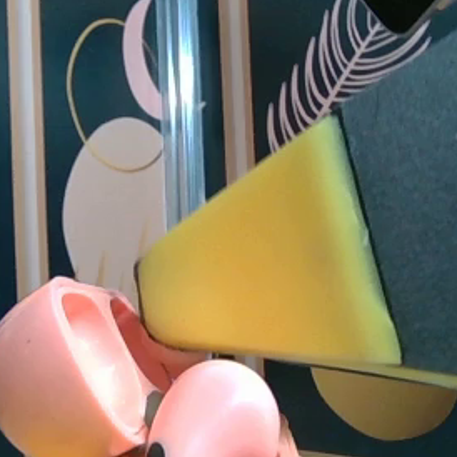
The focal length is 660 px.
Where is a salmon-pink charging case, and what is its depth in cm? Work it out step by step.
Position in the image: (74, 366)
Edges: (1, 320), (145, 429)
Size in pixels = √((145 - 1)² + (429 - 320)²) = 181 px
Real size ≈ 2.1 cm
Distance = focal length × real size / size in pixels = 660 × 2.1 / 181 = 7.7 cm
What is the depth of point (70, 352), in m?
0.07
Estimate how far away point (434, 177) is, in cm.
8.7
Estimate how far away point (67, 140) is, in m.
0.73
